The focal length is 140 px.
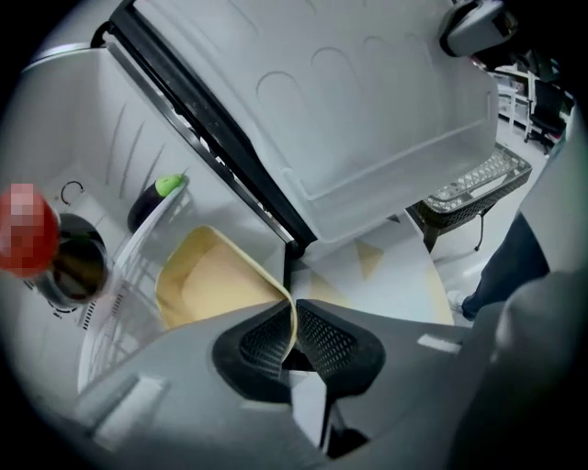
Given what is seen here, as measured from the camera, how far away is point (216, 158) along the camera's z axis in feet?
0.44

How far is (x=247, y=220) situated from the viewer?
201mm

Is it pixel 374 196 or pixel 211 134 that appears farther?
pixel 374 196

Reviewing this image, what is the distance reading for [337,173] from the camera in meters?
0.16

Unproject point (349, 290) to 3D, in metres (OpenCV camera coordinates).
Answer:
(0.082, 0.085, 0.187)

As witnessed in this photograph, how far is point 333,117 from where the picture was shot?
0.12 meters

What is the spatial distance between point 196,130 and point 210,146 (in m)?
0.02

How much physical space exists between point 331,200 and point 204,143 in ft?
0.54

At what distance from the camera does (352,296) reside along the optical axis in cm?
17.9

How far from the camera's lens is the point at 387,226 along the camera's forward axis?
0.700 feet

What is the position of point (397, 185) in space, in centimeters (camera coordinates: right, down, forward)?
(12.8, -5.8, 14.4)

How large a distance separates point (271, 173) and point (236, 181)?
0.257ft

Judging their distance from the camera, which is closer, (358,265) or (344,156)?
(344,156)

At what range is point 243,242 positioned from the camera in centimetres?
23.3

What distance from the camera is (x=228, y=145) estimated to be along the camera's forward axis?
116 mm

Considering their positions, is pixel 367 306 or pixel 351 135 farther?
pixel 367 306

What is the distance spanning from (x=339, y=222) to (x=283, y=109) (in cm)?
13.8
